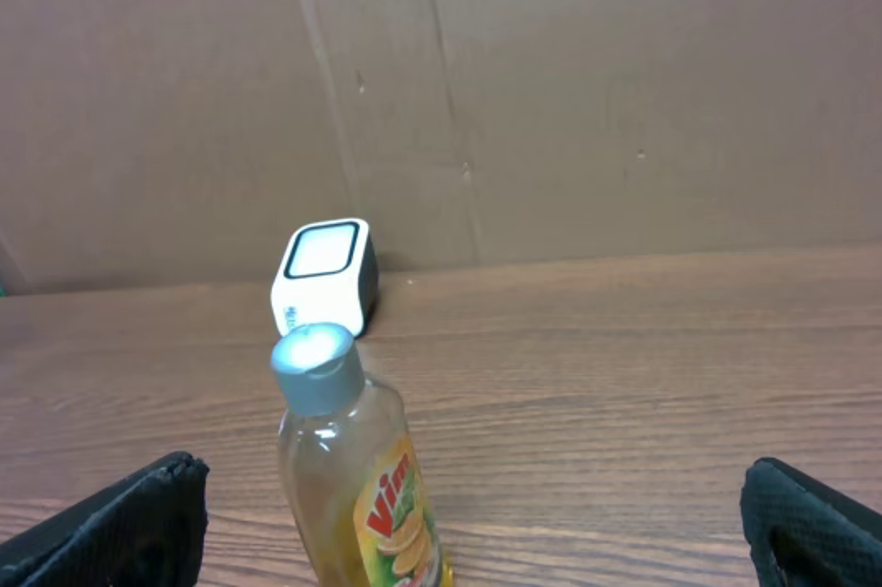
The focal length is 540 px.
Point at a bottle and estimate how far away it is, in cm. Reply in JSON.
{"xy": [355, 494], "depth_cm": 20.6}
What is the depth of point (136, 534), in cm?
7.6
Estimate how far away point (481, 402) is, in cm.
41.7
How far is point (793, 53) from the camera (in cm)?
49.7
